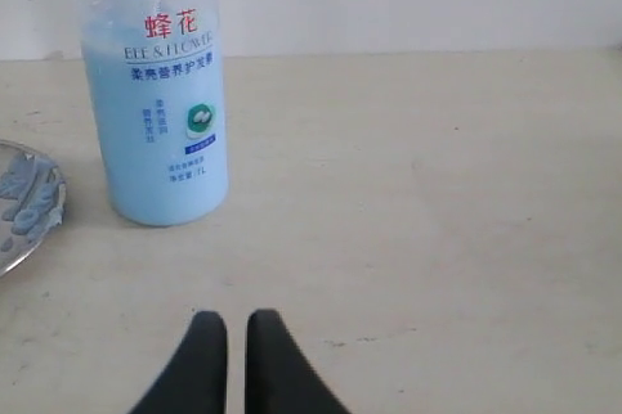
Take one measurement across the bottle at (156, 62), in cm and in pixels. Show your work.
Physical size ~ 8.3 cm
Edges: (85, 68), (220, 58)
Size in pixels = sqrt((220 - 85)**2 + (68 - 58)**2) = 135 px
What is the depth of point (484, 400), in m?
0.31
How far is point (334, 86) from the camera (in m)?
0.62
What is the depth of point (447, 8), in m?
0.65
